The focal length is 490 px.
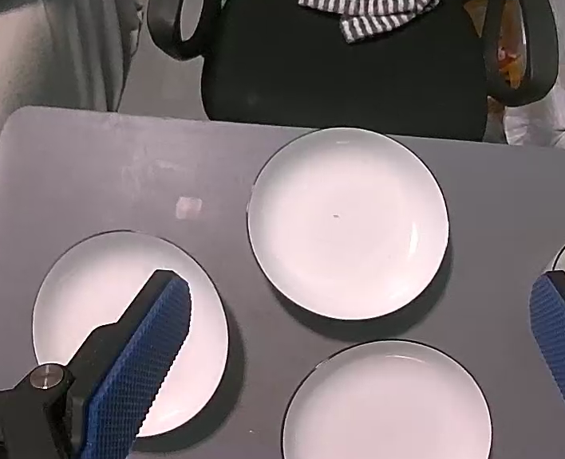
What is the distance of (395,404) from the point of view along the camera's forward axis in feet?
1.28

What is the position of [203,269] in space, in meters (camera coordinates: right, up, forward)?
(-0.065, -0.034, 0.399)

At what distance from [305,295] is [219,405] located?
12.3cm

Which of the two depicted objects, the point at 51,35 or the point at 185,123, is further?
the point at 51,35

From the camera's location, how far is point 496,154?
0.47 m

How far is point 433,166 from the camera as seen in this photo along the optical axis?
46.5 cm

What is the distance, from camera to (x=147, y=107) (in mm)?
1251

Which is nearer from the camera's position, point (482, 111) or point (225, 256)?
point (225, 256)

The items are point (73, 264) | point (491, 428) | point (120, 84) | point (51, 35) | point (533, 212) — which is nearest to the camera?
point (491, 428)

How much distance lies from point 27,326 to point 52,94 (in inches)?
26.71

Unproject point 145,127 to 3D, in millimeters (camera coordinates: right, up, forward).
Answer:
(-139, 97, 471)

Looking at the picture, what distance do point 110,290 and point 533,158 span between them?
441 millimetres

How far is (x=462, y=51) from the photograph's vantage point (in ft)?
2.51

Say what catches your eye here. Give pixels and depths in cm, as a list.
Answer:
- black office chair (353,49): 76.4 cm
- small dark grey table (105,178): 45.5 cm

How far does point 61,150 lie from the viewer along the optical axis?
1.514 feet

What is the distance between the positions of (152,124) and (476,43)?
60.0 centimetres

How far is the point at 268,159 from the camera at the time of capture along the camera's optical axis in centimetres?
46.4

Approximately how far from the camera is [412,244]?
0.43 m
